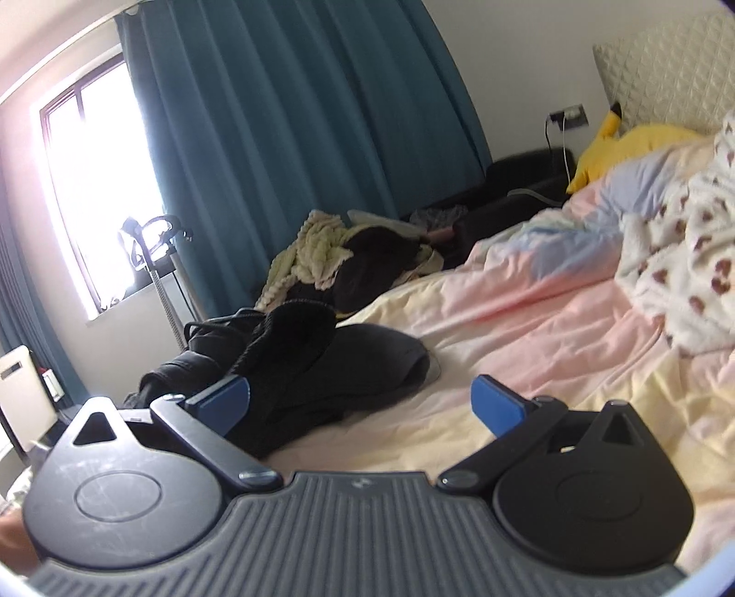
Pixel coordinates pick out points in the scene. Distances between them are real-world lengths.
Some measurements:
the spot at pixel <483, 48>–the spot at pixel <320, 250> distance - 1.32 meters
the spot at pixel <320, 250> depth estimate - 1.25 meters
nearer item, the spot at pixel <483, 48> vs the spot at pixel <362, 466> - the spot at pixel <362, 466>
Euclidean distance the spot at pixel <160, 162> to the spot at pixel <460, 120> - 1.59 meters
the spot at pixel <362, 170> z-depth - 1.58 meters
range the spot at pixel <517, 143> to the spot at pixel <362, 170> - 0.82 meters
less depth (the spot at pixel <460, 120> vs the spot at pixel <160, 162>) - the spot at pixel <160, 162>
